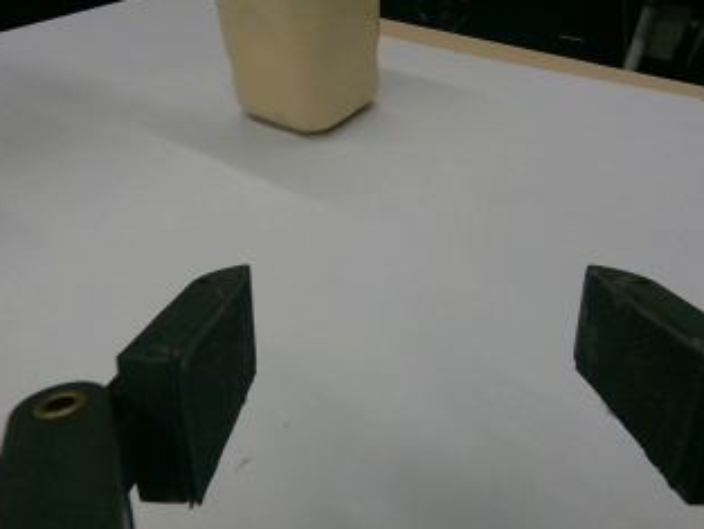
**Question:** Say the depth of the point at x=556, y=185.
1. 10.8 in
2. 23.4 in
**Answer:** 1

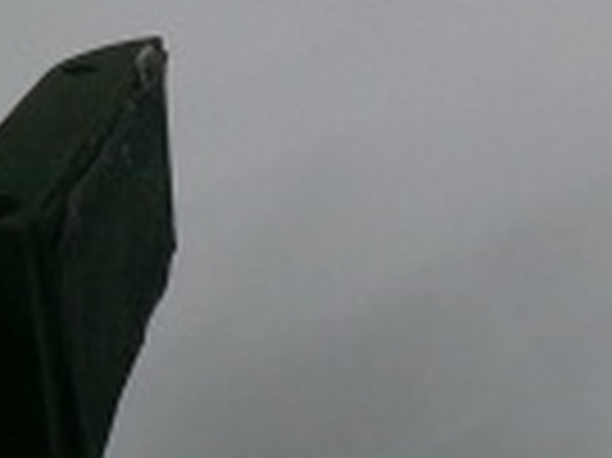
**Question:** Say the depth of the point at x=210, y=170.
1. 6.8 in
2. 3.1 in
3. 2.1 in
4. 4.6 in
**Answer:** 1

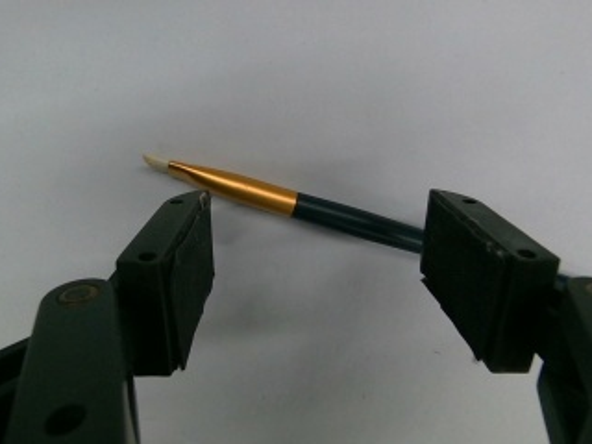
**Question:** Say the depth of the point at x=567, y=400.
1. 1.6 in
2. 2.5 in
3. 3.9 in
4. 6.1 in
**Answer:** 2

